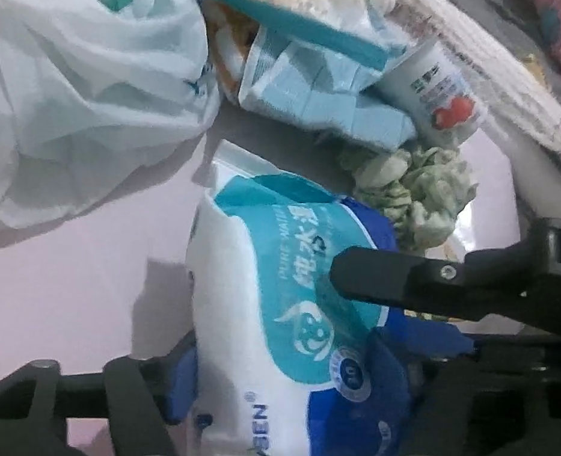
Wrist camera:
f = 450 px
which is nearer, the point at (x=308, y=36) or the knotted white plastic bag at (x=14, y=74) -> The knotted white plastic bag at (x=14, y=74) is nearer.
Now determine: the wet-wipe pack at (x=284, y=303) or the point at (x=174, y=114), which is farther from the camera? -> the point at (x=174, y=114)
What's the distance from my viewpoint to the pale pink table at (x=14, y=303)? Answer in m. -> It's about 0.166 meters away.
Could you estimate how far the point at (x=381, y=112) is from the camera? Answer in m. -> Estimated at 0.229 meters.
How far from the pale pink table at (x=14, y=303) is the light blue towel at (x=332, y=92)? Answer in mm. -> It's about 188 millimeters.
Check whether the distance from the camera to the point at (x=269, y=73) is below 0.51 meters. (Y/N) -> Y.
